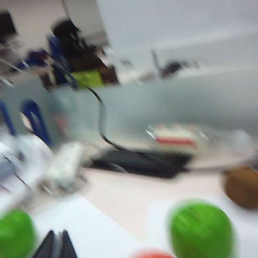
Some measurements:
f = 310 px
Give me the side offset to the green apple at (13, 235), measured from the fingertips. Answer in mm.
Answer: left: 112mm
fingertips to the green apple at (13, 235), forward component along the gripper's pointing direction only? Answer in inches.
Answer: 9.9in
